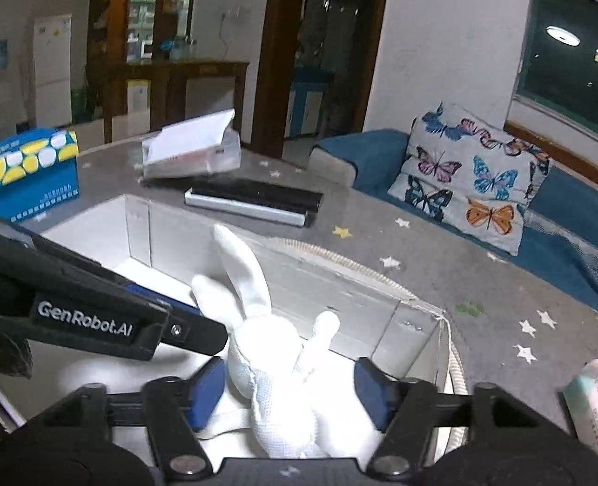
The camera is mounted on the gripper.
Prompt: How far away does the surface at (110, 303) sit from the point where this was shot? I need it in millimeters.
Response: Approximately 89 mm

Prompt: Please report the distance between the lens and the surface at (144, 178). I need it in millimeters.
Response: Approximately 494 mm

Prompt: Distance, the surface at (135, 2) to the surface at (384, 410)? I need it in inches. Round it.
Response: Approximately 190 in

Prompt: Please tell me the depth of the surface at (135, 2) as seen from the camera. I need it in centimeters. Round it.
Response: Approximately 318 cm

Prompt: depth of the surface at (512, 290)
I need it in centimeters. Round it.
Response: Approximately 37 cm

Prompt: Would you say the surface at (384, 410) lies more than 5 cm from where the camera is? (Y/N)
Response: Y

